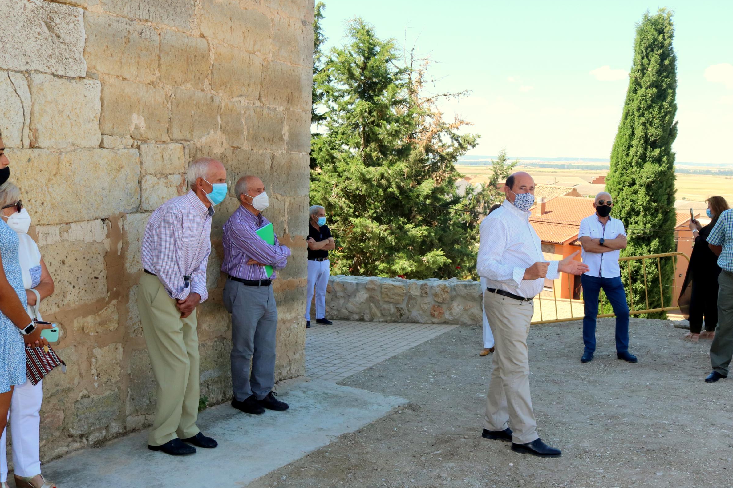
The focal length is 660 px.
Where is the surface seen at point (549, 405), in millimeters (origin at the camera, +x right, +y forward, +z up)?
(1527, 5388, -1348)

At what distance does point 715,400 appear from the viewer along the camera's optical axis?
5464 mm

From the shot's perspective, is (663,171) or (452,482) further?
(663,171)

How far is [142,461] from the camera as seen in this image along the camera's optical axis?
3994mm

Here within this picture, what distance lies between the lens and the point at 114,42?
13.5 ft

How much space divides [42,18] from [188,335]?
1987mm

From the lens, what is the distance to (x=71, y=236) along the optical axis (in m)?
3.93

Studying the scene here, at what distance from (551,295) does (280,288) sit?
32.9 metres

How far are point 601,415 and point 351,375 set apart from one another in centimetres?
231

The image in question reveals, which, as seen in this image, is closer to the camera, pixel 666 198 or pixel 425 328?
pixel 425 328

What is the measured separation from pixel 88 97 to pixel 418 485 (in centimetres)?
298

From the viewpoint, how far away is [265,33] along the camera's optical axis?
522 cm

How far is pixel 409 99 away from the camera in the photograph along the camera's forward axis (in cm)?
2438

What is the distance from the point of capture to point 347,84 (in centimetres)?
2357

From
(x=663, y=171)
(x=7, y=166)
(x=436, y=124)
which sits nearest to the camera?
(x=7, y=166)

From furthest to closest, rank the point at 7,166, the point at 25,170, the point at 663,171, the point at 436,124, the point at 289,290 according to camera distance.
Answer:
1. the point at 436,124
2. the point at 663,171
3. the point at 289,290
4. the point at 25,170
5. the point at 7,166

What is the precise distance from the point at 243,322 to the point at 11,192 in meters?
2.03

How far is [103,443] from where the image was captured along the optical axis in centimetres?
421

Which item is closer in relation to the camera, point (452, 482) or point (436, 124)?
point (452, 482)

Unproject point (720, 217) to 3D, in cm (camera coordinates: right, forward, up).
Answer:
(334, 607, 25)

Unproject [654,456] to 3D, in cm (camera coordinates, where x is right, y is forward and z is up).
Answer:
(190, 423, -141)

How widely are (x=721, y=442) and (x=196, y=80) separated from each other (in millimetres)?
4464

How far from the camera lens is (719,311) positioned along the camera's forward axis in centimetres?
610
